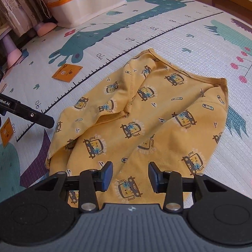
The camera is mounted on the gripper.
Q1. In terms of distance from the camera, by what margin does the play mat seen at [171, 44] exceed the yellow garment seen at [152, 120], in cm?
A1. roughly 9.4 centimetres

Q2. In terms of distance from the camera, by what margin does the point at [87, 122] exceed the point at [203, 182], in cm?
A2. roughly 15.7 centimetres

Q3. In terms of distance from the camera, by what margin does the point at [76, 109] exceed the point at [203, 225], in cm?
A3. roughly 23.5 centimetres

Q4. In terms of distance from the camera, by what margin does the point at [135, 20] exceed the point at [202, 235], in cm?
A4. roughly 40.1 centimetres

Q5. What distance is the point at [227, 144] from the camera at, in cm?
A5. roughly 19.6 centimetres

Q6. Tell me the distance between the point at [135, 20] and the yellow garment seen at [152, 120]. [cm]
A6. roughly 43.3 centimetres

